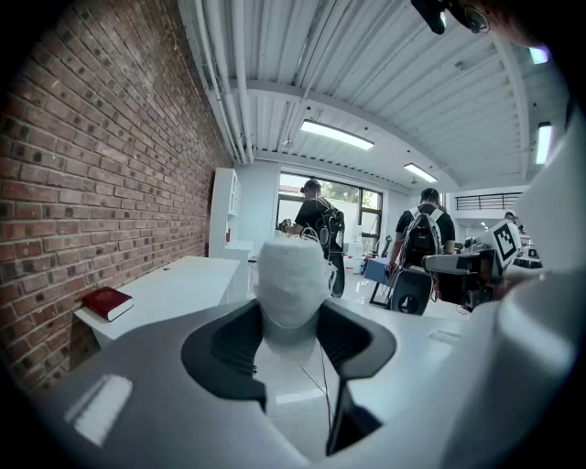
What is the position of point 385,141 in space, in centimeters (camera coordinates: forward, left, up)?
(204.9, -186.3, 175.1)

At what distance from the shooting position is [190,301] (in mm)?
558

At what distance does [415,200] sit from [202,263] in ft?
20.851

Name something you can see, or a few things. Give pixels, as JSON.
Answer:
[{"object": "red book", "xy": [107, 301]}]

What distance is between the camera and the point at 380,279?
1735 millimetres

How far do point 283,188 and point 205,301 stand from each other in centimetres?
337.7

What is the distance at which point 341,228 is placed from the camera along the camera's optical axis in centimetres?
134.9

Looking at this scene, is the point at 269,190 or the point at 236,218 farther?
the point at 269,190

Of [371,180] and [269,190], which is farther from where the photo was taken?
[371,180]

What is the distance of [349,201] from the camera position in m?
4.042

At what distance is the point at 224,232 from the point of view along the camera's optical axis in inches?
72.03

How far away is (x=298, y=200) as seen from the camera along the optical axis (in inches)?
143.50

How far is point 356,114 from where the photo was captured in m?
1.405

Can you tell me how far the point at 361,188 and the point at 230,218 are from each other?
3909 millimetres

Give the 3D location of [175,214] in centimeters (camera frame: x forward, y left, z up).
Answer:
(103.0, 101.5, 15.9)

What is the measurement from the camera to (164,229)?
88.9cm

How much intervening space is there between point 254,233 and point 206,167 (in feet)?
6.046

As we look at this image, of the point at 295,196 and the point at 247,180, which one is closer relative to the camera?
the point at 247,180
